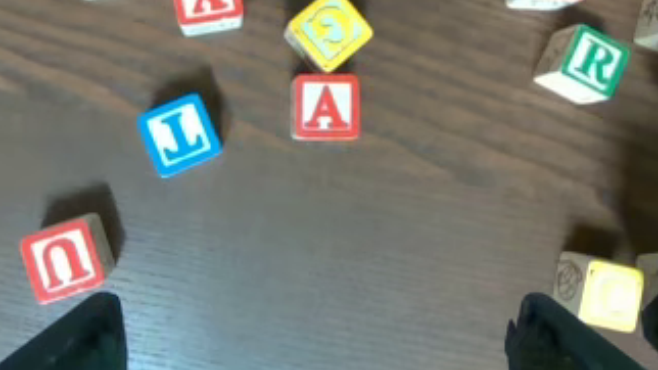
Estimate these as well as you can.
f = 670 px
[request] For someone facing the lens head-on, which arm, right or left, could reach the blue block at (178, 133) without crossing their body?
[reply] right
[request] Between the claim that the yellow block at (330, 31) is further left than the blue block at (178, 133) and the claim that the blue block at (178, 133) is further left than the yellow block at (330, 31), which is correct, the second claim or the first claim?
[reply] the second claim
